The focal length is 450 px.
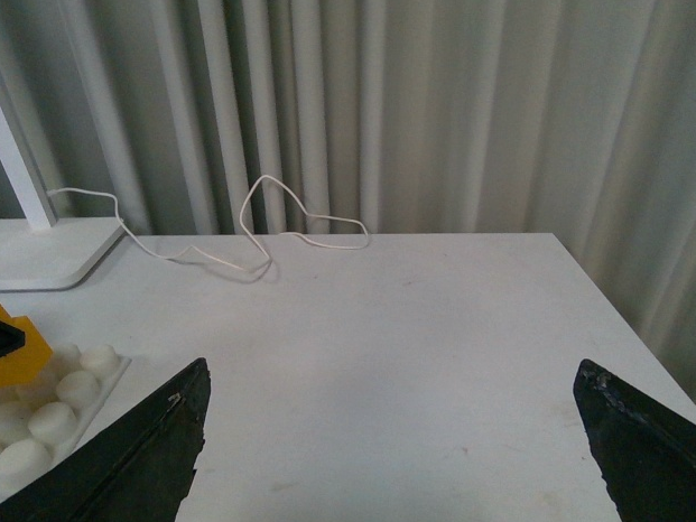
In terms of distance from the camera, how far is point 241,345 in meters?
0.407

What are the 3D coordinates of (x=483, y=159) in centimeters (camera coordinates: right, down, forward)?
(17.3, -13.0, 57.3)

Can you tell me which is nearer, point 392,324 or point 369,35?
point 392,324

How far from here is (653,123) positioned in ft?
1.826

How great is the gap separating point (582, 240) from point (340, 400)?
44.2cm

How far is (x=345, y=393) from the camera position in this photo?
0.354 meters

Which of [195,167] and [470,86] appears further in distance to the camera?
[195,167]

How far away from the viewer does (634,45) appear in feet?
1.616

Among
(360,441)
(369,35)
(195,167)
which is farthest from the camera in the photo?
(195,167)

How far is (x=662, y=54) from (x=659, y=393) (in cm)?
39.5

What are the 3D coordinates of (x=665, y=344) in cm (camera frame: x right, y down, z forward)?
(48.7, 12.8, 67.8)

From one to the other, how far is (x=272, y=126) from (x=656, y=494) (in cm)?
53.7

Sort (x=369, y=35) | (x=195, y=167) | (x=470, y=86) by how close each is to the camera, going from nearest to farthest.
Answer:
(x=369, y=35)
(x=470, y=86)
(x=195, y=167)

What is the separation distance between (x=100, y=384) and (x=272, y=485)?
169 millimetres

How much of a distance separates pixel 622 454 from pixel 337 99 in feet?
1.754

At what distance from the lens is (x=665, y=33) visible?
0.498 m

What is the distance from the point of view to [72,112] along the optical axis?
577 millimetres

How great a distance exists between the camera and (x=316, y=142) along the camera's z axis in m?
0.557

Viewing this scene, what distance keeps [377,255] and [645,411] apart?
18.58 inches

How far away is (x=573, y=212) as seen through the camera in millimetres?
607

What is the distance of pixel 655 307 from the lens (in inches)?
25.02

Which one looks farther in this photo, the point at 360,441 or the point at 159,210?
the point at 159,210

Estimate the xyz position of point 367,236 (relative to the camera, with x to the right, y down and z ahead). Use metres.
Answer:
(0.025, -0.032, 0.596)
